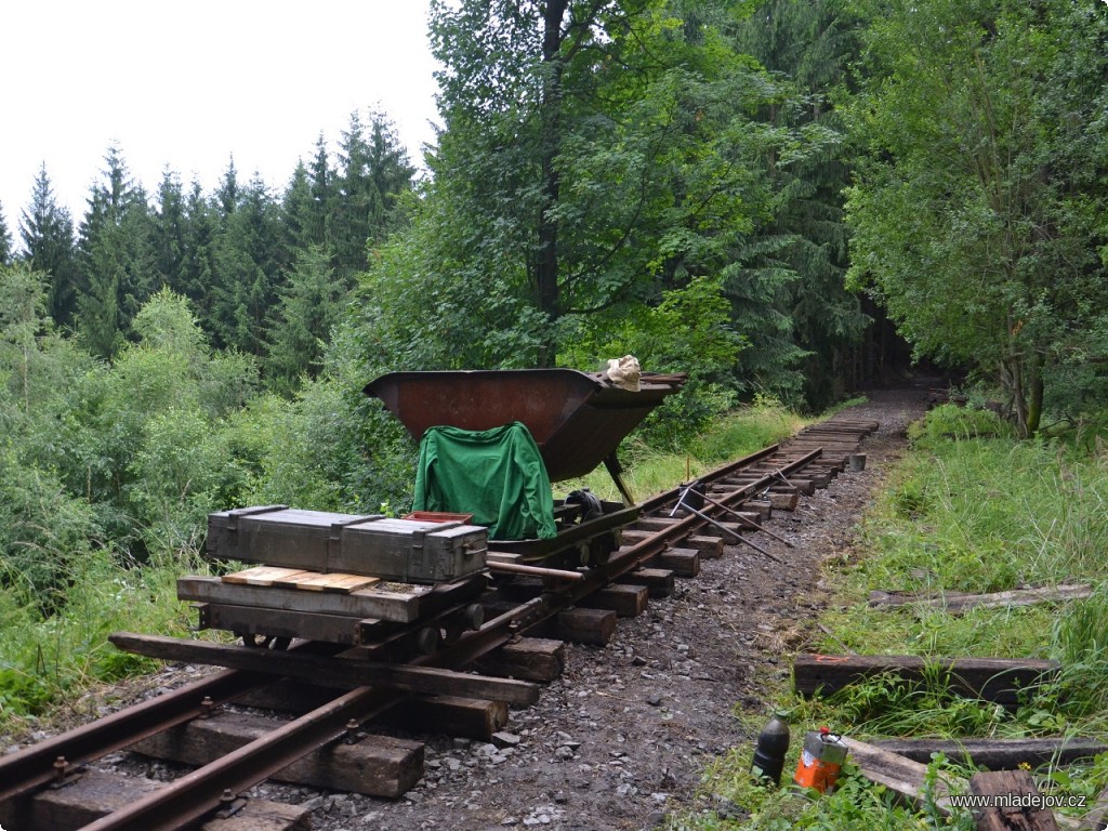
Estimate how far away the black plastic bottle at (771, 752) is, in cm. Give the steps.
Edges: (780, 712), (764, 777)
Real size ≈ 31.3 cm
Size in pixels = √((780 - 764)² + (777 - 712)²) = 67 px
Focal length ≈ 800 px
Distance from the camera = focal length · real size / size in pixels = 800 · 31.3 / 67 = 373.7 cm
